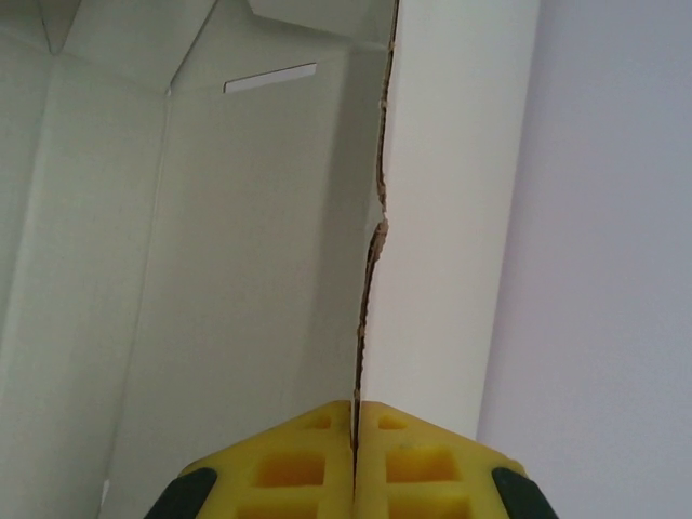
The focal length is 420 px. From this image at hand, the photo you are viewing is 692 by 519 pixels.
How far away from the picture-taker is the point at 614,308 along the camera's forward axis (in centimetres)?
43.8

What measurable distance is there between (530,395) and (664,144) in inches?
11.96

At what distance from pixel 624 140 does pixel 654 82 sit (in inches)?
2.65

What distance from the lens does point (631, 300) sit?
42.9cm

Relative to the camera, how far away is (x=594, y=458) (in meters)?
0.423

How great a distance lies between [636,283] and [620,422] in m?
0.140

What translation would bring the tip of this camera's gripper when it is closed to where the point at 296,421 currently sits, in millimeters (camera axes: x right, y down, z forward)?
(-11, -4, -13)

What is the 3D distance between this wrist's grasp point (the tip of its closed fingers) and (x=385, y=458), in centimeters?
2.5

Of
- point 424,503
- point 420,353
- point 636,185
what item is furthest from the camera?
point 636,185

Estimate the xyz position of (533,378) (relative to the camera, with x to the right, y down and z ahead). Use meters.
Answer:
(0.210, 0.136, 0.474)

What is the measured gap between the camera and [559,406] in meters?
0.452

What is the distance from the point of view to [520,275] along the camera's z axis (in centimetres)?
50.6

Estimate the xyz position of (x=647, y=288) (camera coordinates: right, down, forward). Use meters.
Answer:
(0.303, 0.030, 0.423)

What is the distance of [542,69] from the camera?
0.539m

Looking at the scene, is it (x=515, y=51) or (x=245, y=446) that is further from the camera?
(x=515, y=51)

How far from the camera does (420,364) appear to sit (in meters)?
0.362

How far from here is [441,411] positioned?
1.327ft

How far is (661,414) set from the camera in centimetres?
39.6

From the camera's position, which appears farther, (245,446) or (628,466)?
(628,466)

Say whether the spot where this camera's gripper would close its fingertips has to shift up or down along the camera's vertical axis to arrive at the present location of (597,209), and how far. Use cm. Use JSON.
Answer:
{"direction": "up", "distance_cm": 9.1}

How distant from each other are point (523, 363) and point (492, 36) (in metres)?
0.357

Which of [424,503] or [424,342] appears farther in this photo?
[424,342]

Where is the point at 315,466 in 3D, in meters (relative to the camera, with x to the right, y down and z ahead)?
(-0.005, 0.035, 0.070)

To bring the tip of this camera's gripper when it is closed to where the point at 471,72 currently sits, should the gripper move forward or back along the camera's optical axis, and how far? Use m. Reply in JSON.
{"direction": "forward", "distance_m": 0.304}

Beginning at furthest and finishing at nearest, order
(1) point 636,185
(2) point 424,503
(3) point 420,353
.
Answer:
1. (1) point 636,185
2. (3) point 420,353
3. (2) point 424,503

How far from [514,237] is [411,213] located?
9.66 inches

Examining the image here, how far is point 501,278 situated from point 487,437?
18.8 cm
